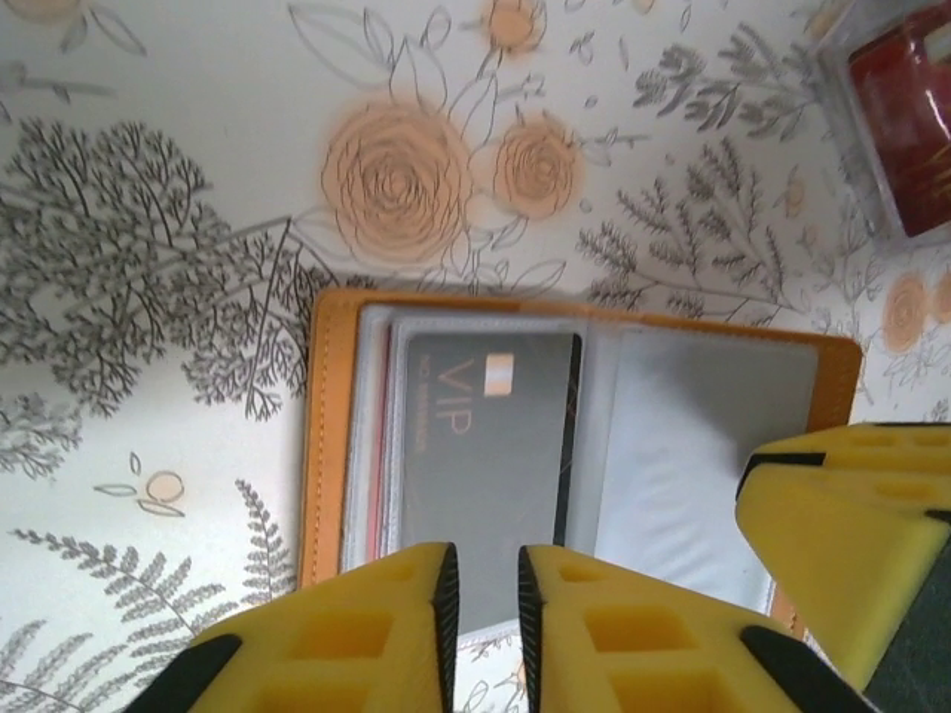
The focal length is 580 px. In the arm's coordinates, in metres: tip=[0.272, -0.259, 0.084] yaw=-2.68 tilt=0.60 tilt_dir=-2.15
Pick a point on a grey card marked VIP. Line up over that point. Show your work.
Grey card marked VIP: pixel (491, 430)
Where the gripper would land: (369, 464)
Error right in the picture ~ 0.034 m
Error up in the picture ~ 0.004 m
Picture right, in the arm's axes = (cos(yaw), sin(yaw)) = (cos(-2.68), sin(-2.68)) = (-0.895, -0.445)
Picture up, in the arm's axes = (-sin(yaw), cos(yaw)) = (0.445, -0.895)
Move = error right * picture right + error up * picture up = 0.034 * (-0.895, -0.445) + 0.004 * (0.445, -0.895) = (-0.029, -0.019) m
Goal = tip + move = (0.272, -0.259) + (-0.029, -0.019) = (0.243, -0.278) m
Distance to move = sqrt((-0.029)**2 + (-0.019)**2) = 0.035 m
Lined up before moving (within 0.02 m)? 0.035 >= 0.02, so no
